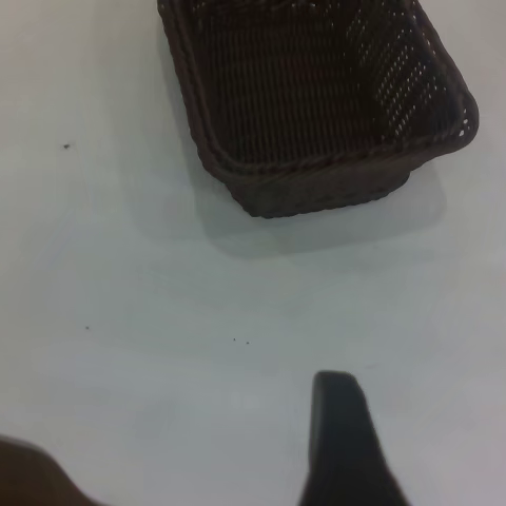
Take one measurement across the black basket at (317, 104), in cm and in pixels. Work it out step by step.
Physical size: about 20.2 cm
Edges: (186, 109), (478, 109)
Size in the image = 478 - 186 = 292 px
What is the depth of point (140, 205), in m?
0.539
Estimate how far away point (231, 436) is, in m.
0.438
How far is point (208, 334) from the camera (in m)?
0.477
